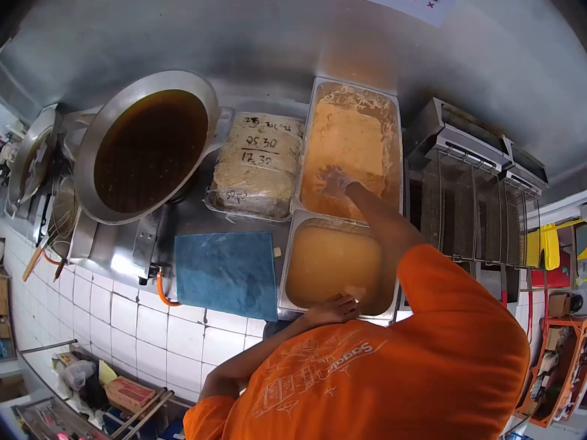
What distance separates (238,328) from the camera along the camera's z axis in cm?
143.6

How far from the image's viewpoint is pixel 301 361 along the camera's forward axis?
33.7cm

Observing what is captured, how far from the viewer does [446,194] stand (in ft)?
2.528

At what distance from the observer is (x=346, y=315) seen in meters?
0.515

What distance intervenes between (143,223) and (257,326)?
1.087 metres

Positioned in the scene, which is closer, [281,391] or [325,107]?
[281,391]

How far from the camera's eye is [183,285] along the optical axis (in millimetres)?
685

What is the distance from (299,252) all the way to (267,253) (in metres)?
0.107

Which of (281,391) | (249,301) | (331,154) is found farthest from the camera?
(331,154)

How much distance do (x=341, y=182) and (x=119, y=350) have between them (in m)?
2.152

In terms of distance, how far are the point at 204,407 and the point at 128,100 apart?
0.908 metres

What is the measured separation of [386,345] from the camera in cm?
25.7

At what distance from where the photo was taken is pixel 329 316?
1.680ft

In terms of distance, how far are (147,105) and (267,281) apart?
28.11 inches

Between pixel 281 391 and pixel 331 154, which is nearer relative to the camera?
pixel 281 391

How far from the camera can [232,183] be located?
0.705 metres

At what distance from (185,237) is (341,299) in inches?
21.07

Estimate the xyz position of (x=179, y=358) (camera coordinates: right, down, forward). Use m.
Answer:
(-0.867, 1.032, 1.349)

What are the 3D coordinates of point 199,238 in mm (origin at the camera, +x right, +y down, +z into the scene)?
(-312, 59, 717)

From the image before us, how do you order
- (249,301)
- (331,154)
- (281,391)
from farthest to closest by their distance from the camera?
(331,154) > (249,301) > (281,391)

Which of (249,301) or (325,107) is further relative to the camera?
(325,107)

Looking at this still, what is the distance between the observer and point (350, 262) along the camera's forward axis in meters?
0.696

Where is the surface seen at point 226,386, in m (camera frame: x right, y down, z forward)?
(-0.140, 0.342, 0.368)
